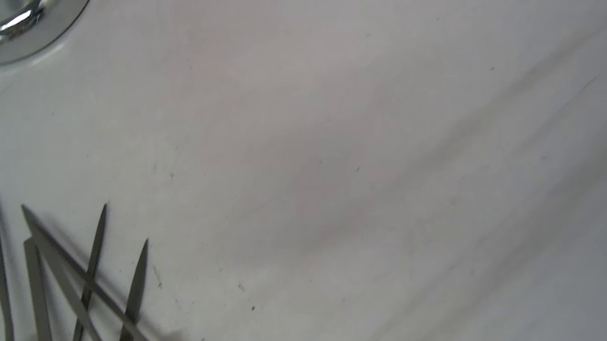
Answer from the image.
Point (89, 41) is 0.0 inches above the table.
